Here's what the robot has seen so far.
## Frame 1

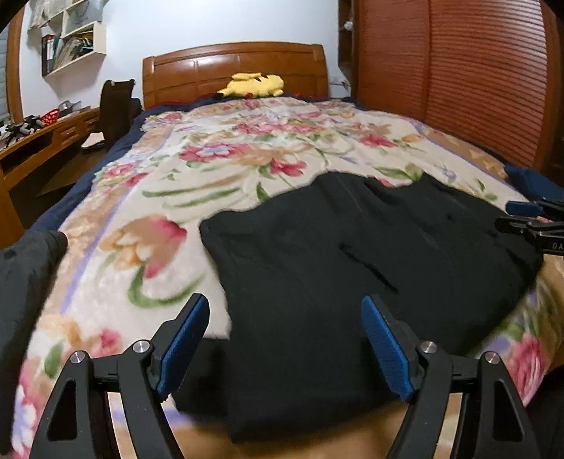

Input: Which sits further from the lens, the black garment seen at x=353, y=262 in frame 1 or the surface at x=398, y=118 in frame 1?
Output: the surface at x=398, y=118 in frame 1
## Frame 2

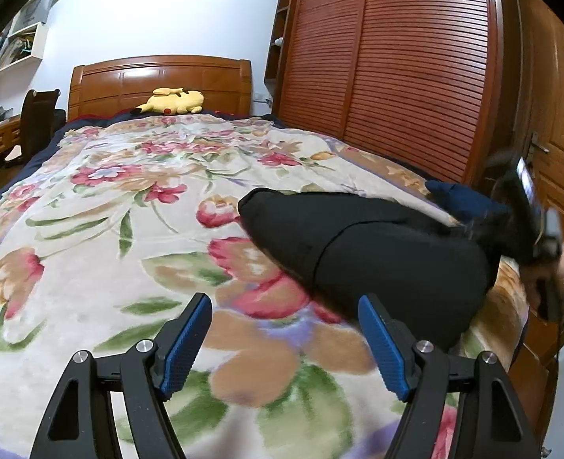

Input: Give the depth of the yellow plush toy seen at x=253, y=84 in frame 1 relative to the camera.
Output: approximately 138.5 centimeters
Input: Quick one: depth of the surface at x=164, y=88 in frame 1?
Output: approximately 133.9 centimeters
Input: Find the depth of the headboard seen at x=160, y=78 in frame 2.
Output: approximately 126.9 centimeters
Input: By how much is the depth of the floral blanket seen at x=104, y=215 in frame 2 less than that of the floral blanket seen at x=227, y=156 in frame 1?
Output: 25.6 centimeters
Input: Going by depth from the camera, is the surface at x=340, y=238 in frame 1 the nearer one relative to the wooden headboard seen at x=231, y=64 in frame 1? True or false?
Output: true
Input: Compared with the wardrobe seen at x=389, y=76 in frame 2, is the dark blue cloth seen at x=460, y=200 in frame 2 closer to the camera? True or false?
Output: true
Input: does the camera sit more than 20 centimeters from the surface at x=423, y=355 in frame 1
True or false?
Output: false
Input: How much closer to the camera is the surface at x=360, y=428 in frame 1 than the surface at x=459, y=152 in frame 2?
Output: 51.1 centimeters
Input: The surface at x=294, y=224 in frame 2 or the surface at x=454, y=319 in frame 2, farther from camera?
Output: the surface at x=294, y=224 in frame 2
